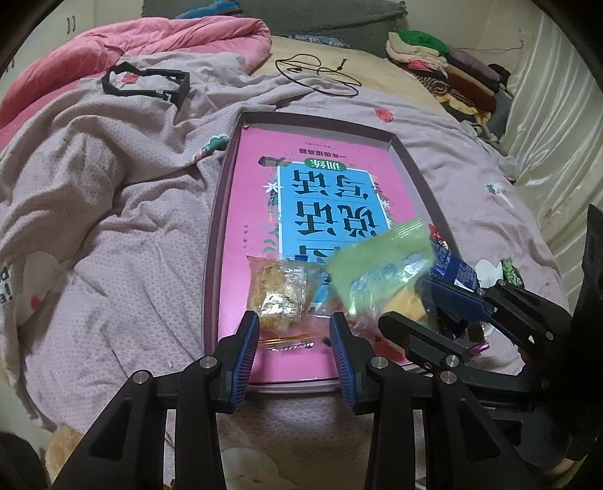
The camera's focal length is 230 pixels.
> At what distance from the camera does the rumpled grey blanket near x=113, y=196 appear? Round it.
20 centimeters.
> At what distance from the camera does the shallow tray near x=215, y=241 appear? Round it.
17 centimeters.
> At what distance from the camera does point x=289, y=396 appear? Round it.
14 centimeters.
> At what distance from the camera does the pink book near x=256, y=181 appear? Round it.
23 centimeters.
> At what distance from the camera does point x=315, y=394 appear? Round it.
14 centimeters.
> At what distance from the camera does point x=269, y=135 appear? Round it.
27 centimeters.
